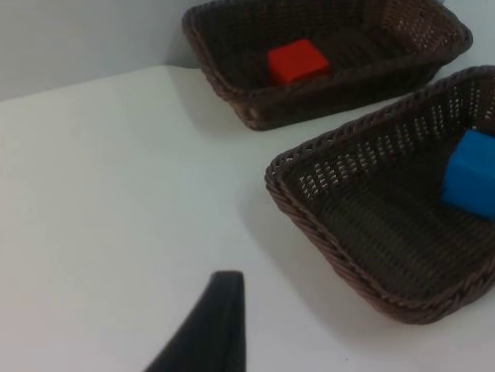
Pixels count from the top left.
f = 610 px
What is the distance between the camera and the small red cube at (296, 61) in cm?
It's about 64.2 cm away.

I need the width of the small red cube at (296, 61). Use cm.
I'd say 5.8 cm.

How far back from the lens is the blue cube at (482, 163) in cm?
The camera is 52.3 cm from the blue cube at (482, 163).

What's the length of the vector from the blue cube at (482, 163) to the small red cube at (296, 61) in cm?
Close to 21.9 cm.

